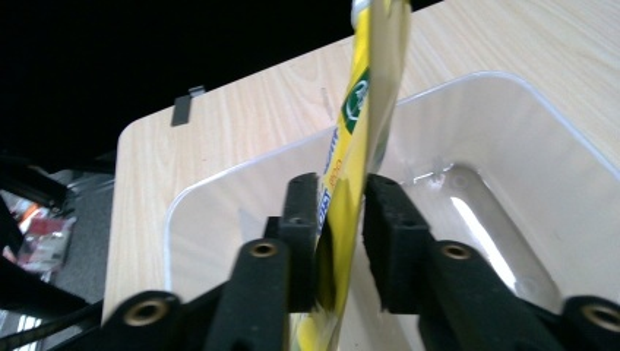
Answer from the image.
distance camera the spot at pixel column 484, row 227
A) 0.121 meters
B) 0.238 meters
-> B)
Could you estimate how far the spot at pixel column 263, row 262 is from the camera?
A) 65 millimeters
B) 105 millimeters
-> A)
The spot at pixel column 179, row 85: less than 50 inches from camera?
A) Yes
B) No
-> A)
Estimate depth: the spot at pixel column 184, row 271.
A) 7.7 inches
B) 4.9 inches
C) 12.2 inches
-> A)
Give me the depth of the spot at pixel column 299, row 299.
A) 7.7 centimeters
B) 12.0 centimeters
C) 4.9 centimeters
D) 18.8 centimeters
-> A)
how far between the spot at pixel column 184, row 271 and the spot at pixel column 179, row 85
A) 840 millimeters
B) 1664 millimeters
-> A)
